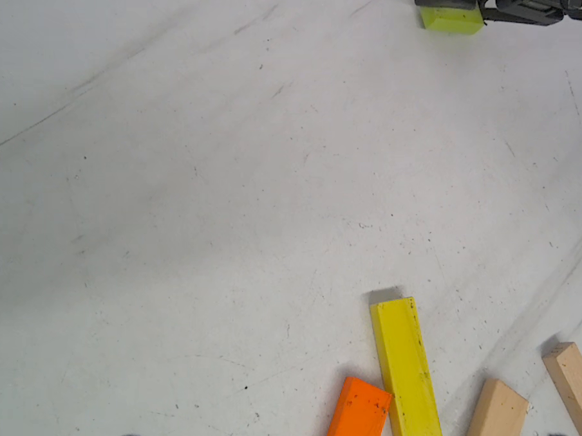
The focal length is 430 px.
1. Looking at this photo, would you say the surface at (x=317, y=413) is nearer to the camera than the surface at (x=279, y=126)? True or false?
true
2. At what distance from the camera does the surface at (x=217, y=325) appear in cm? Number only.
26.8
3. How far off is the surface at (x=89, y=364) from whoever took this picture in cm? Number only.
24.6
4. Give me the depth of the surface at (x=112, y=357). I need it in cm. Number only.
25.0
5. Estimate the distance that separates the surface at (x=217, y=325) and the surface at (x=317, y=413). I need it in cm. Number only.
8.0
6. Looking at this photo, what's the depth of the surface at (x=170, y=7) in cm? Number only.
31.2
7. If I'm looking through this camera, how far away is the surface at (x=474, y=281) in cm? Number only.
32.4
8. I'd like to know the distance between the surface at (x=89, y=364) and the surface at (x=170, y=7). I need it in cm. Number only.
22.4
